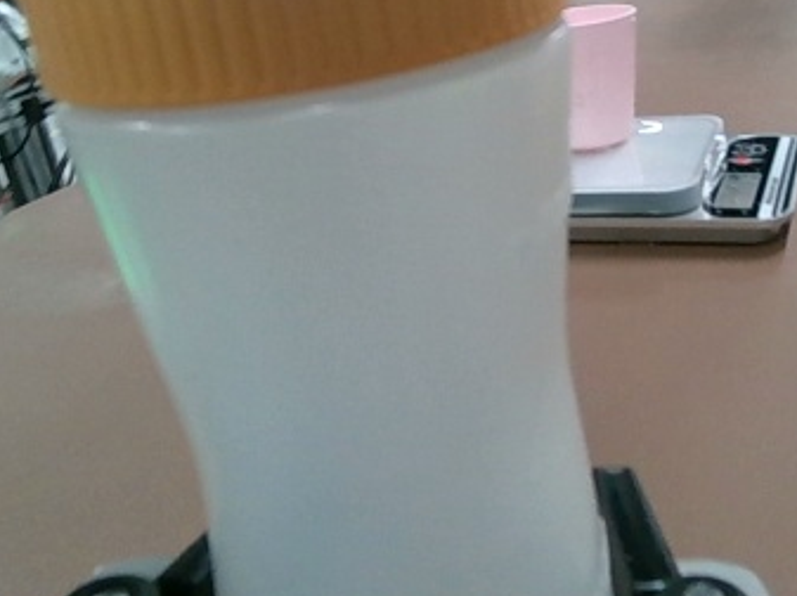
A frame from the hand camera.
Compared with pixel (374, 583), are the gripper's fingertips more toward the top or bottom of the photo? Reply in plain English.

The gripper's fingertips are closer to the top edge than pixel (374, 583).

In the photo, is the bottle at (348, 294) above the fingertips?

Yes.

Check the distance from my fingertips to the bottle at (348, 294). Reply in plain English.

Straight-line range from the fingertips to the bottle at (348, 294): 99 mm.

